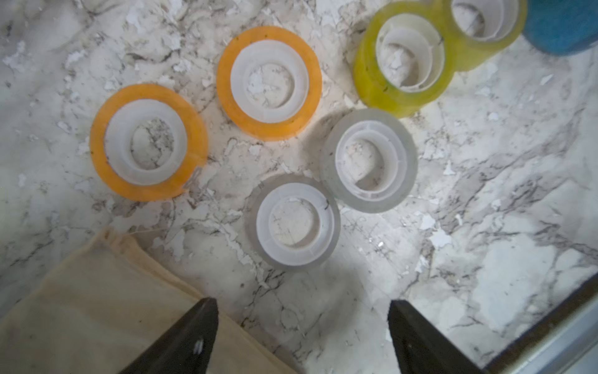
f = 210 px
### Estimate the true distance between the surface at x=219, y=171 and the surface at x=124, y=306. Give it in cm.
about 7.5 cm

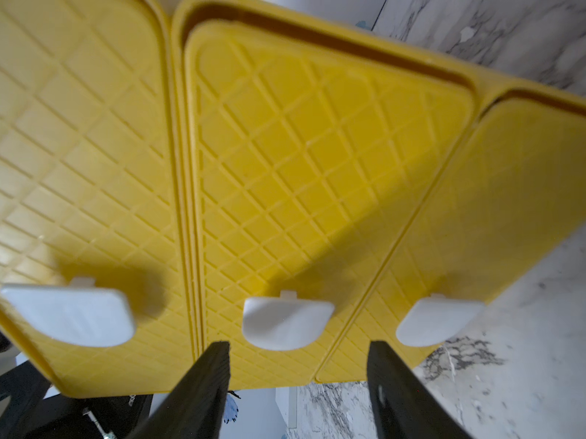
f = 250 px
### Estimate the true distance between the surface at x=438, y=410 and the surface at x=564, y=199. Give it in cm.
about 8.0 cm

